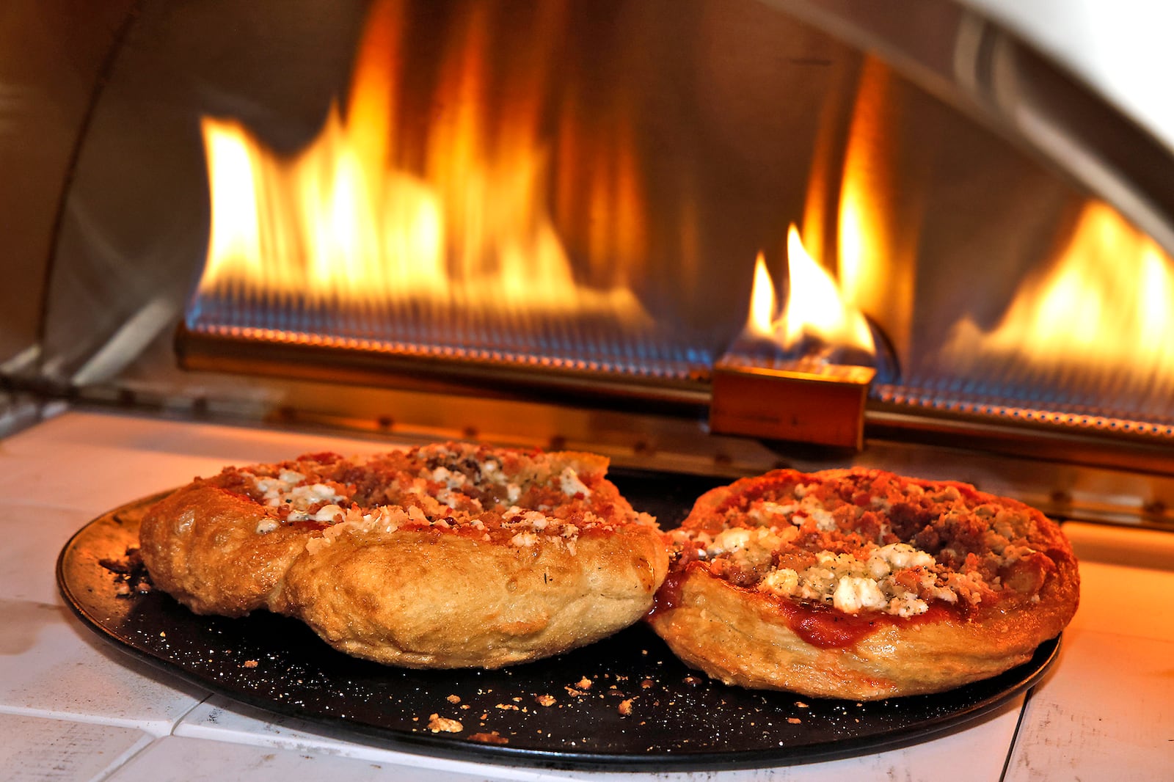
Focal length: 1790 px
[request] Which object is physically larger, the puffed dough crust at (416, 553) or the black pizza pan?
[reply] The black pizza pan.
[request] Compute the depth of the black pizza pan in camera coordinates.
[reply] Approximately 21.0 in.
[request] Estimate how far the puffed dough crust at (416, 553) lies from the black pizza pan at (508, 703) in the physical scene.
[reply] Approximately 2.1 in.
